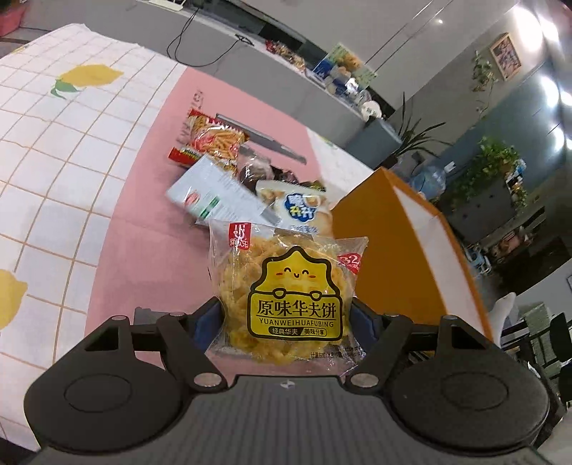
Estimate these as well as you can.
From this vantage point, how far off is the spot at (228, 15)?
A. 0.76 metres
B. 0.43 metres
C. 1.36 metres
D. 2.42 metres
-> C
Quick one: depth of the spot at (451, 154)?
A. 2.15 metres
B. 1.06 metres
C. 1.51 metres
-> A
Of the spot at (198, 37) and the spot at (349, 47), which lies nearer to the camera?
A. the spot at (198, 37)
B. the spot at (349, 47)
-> A
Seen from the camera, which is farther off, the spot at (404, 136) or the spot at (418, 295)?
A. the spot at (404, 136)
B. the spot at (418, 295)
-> A
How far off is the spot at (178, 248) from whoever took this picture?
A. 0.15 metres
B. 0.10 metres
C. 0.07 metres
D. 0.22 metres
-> D
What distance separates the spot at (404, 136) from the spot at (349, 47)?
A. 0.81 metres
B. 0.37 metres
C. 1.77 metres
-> A
